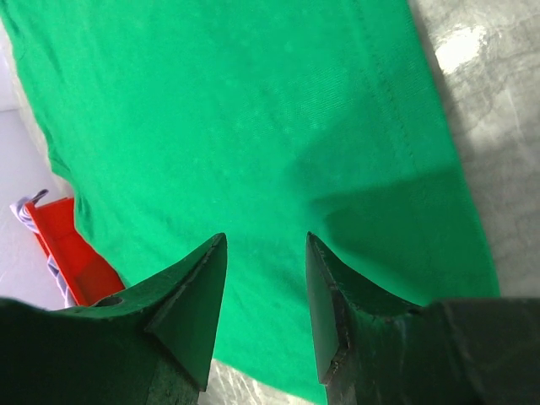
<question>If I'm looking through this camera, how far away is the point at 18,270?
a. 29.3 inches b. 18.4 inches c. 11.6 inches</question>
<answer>a</answer>
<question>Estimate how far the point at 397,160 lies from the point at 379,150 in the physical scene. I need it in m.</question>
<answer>0.008 metres</answer>
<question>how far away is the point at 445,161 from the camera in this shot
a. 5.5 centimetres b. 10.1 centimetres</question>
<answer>b</answer>
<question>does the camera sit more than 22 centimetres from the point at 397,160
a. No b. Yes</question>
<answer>a</answer>
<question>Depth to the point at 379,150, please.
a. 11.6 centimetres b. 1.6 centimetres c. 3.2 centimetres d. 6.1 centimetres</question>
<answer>a</answer>
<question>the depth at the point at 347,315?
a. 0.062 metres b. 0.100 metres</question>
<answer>a</answer>
